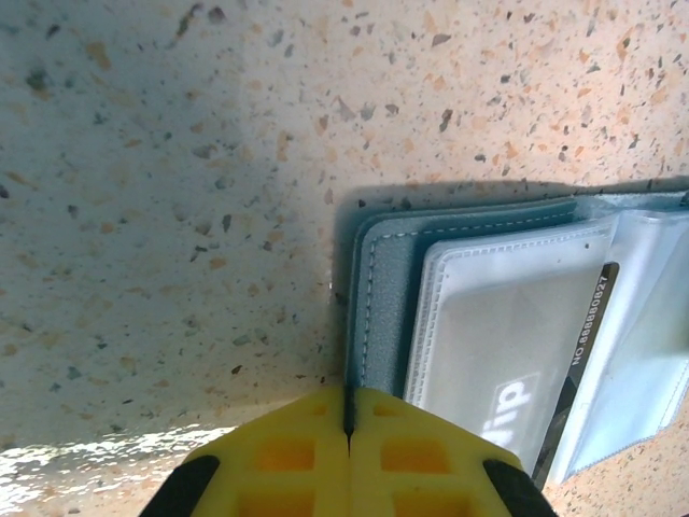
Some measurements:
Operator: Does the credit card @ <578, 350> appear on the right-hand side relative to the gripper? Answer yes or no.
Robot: Yes
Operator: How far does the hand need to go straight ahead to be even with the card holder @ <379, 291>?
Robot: 0.2in along the approach axis.
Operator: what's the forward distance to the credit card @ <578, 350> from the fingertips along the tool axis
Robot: Close to 1.0in.
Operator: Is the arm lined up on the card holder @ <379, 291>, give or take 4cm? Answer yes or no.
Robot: Yes
